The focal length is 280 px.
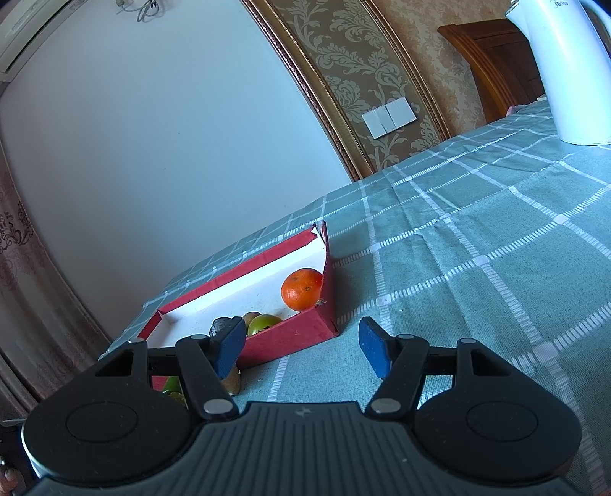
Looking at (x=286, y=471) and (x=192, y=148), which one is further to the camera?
(x=192, y=148)

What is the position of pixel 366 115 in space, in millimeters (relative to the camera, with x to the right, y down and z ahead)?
(200, -436, 807)

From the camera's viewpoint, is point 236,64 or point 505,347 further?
point 236,64

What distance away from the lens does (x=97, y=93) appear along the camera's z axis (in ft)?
2.519

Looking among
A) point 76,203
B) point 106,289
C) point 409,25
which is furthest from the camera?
point 106,289

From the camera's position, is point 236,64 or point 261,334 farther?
point 236,64

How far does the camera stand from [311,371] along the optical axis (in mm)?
201

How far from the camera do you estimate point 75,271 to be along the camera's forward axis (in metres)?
0.944

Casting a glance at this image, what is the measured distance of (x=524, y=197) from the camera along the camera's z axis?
227mm

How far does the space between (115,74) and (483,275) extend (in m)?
1.246

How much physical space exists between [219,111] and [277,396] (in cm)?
90.0

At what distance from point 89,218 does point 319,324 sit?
43.87 inches

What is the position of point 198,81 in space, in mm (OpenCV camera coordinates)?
(-352, -588, 791)

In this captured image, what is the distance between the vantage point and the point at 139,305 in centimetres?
102.1

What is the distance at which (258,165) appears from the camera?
90.0 cm

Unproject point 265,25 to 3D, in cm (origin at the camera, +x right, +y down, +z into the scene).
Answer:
(-11.6, -72.4, 68.2)

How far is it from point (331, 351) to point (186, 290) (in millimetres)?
494

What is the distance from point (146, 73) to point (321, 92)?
2.122 ft

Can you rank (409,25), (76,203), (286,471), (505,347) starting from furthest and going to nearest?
(76,203), (409,25), (505,347), (286,471)

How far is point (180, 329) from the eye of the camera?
40.2cm

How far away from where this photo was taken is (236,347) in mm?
109

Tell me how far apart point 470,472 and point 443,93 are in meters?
1.141

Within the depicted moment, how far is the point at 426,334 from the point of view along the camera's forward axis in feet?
0.559
